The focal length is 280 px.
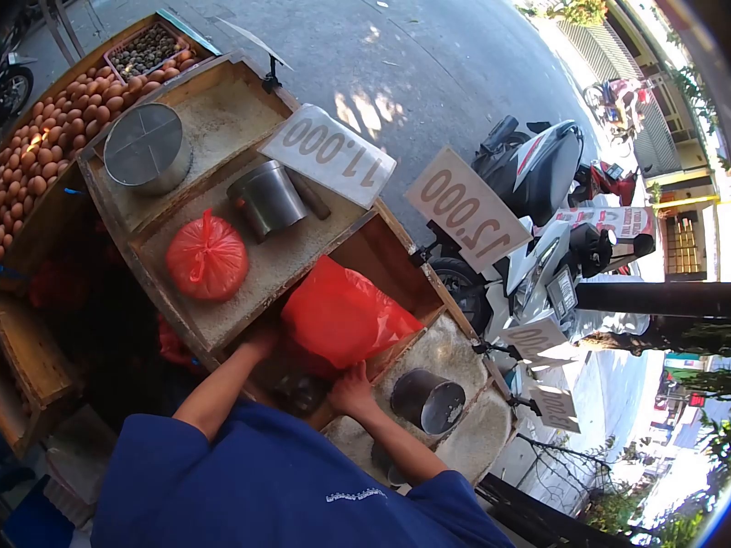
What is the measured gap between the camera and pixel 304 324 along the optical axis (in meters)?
0.56

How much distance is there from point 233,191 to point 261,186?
0.07 meters

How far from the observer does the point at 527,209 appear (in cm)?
126.7

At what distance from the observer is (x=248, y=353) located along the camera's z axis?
496mm

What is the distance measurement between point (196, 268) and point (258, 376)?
1.280 feet

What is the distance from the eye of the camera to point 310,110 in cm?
46.6

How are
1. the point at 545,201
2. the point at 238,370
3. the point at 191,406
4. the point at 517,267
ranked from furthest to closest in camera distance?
1. the point at 545,201
2. the point at 517,267
3. the point at 238,370
4. the point at 191,406

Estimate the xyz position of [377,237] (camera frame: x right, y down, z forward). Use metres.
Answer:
(0.031, -0.091, 0.706)

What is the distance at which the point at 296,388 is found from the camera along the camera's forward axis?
72.6 centimetres

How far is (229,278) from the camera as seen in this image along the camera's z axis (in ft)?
1.67

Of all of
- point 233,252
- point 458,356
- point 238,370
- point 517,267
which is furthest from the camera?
point 517,267

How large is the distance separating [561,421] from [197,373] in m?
1.00

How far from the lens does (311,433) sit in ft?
1.27

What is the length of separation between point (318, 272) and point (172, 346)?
1.504ft

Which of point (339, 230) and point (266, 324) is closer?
point (266, 324)

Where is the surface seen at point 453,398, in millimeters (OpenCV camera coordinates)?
(208, 287, 585)

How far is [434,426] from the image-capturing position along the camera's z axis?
0.56m

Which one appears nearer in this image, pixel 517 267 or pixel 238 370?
pixel 238 370

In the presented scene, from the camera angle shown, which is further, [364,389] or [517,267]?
[517,267]

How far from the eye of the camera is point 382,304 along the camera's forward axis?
1.708 ft

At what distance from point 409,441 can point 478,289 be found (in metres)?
1.01

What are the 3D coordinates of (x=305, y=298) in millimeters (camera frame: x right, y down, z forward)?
(-116, 48, 535)

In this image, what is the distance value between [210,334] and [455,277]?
120.0 cm
